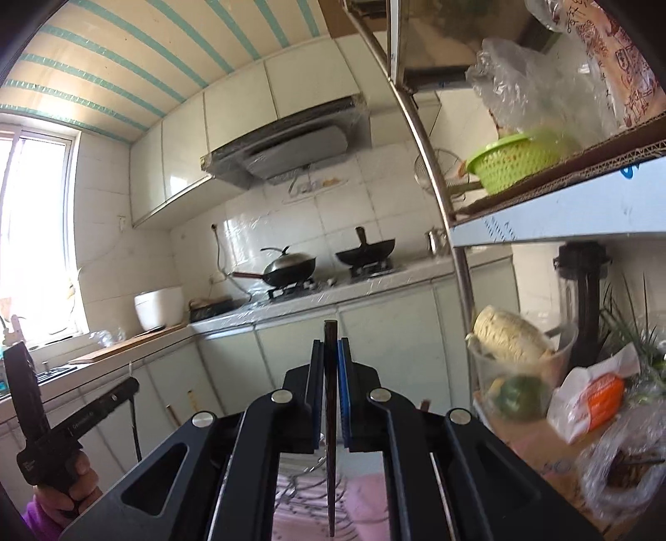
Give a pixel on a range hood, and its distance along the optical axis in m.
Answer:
(287, 146), 1.214 m

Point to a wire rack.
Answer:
(308, 491)

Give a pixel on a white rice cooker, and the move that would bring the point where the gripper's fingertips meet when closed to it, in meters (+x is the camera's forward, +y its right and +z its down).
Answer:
(160,305), offset (1.039, -0.930, 0.086)

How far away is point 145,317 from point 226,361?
0.57 metres

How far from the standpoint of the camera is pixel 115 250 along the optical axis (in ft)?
4.01

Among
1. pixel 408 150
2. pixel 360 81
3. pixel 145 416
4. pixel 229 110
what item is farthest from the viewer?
pixel 408 150

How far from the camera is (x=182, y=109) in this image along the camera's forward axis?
1233mm

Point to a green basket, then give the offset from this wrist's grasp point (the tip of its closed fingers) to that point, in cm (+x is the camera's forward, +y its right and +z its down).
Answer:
[512, 160], offset (12.5, 24.4, -20.4)

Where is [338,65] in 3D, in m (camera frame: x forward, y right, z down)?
(1.036, 0.037, -1.204)

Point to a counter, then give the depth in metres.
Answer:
(291,303), 1.053 metres

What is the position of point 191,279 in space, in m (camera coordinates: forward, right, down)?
(1.773, -1.081, -0.032)

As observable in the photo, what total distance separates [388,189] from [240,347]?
1.22 m

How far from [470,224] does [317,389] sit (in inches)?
14.94

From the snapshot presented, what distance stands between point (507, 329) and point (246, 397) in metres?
1.19

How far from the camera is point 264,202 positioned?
5.296 ft

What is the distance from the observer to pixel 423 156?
0.48 meters

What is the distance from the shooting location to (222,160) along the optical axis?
1128 millimetres

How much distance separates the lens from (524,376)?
356 millimetres

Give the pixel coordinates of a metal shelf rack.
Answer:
(421, 137)

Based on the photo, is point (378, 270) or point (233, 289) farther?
point (233, 289)

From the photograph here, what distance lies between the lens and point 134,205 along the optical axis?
54.16 inches

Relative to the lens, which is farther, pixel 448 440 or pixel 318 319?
pixel 318 319

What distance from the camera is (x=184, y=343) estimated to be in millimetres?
1089
